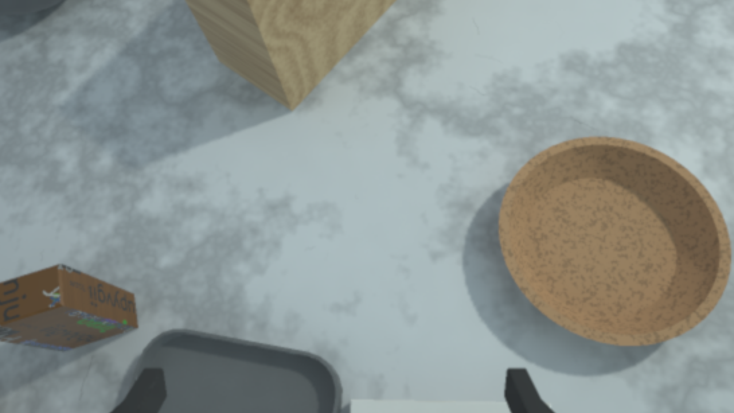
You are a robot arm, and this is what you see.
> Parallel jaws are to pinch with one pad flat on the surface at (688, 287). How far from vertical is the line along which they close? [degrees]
56°
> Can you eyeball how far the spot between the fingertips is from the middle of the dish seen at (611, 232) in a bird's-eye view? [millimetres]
121mm
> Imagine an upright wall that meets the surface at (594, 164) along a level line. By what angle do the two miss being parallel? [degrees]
35°
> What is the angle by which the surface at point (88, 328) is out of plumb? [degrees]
0°
